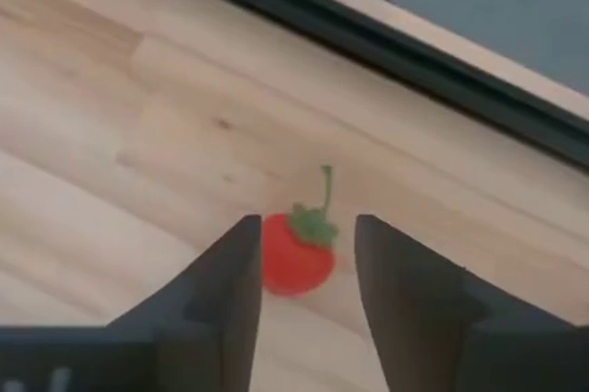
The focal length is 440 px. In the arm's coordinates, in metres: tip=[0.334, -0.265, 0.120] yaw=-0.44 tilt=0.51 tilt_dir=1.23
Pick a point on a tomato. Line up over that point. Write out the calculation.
Tomato: at (297, 254)
Spot straight below the gripper: (306, 222)
Offset right in the picture ≈ -0.004 m
Offset up in the picture ≈ -0.014 m
Picture right, in the arm's axes = (cos(yaw), sin(yaw)) = (cos(-0.44), sin(-0.44)) = (0.905, -0.426)
Picture up, in the arm's axes = (-sin(yaw), cos(yaw)) = (0.426, 0.905)
Move = offset right · picture right + offset up · picture up = -0.004 · (0.905, -0.426) + (-0.014) · (0.426, 0.905) = (-0.010, -0.011) m
New position = tip + move = (0.334, -0.265) + (-0.010, -0.011) = (0.324, -0.276) m
Distance to move = √((-0.010)² + (-0.011)²) = 0.015 m
Lined up already (within 0.02 m)? 0.015 < 0.02, so yes
